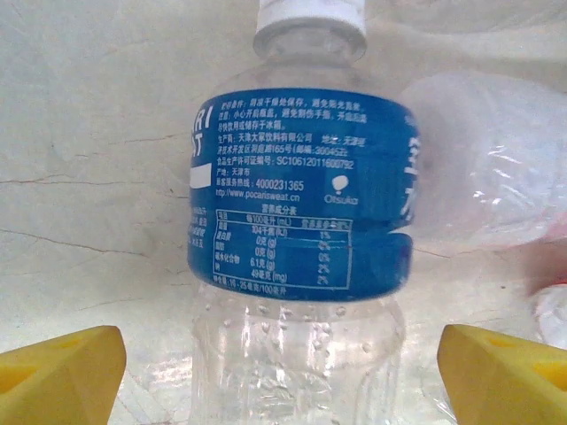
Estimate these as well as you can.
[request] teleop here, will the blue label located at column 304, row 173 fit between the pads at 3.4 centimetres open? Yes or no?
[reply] No
